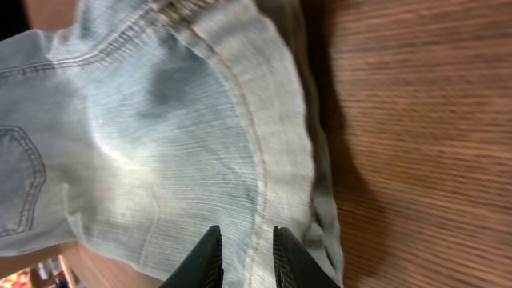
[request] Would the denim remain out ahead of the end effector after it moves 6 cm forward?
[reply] yep
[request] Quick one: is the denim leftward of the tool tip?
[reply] yep
